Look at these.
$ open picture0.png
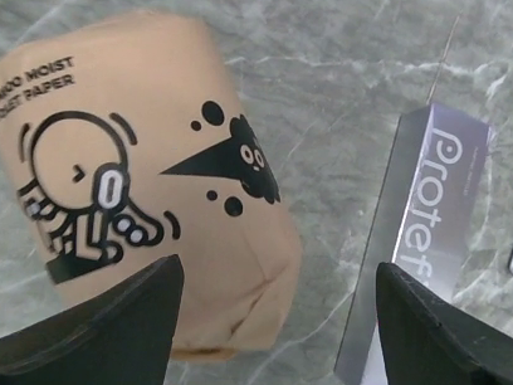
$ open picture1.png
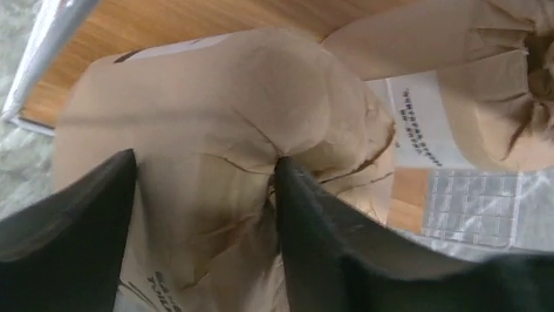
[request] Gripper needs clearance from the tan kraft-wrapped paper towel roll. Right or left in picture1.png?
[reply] left
